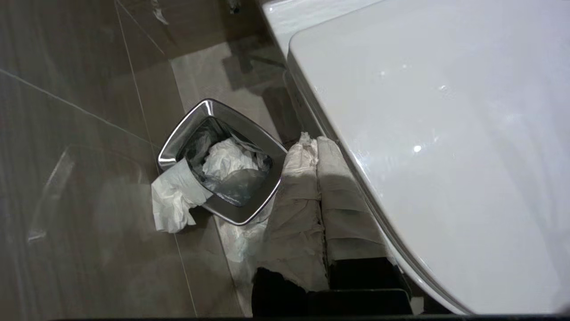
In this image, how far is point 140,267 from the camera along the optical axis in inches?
15.47

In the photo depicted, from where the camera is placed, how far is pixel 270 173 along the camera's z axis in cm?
53.5

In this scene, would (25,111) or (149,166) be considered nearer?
(25,111)

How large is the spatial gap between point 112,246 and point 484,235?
0.454 metres

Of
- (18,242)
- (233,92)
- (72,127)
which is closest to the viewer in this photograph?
(18,242)

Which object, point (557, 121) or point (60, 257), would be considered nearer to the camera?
point (60, 257)

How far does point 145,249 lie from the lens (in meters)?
0.421

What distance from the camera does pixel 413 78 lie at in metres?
0.375

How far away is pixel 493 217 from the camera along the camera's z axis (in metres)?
0.349

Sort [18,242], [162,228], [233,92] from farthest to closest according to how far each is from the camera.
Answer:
1. [233,92]
2. [162,228]
3. [18,242]

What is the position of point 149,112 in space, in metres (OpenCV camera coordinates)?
(-0.293, -0.116, 0.620)

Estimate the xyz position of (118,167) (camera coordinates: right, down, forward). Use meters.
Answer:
(-0.247, 0.002, 0.422)

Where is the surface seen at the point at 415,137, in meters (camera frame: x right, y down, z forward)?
(0.165, -0.035, 0.364)

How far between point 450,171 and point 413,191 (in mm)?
54

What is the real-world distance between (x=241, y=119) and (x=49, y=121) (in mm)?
299

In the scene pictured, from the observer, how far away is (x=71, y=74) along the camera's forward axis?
0.381 metres

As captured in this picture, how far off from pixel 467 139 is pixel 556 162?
0.115 m

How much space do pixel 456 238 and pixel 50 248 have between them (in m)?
0.431

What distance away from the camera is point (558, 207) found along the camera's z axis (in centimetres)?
35.1

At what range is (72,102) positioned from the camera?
14.36 inches

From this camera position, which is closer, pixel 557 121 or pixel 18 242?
pixel 18 242

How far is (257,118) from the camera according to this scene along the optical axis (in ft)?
2.869

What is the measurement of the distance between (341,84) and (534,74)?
10.10 inches
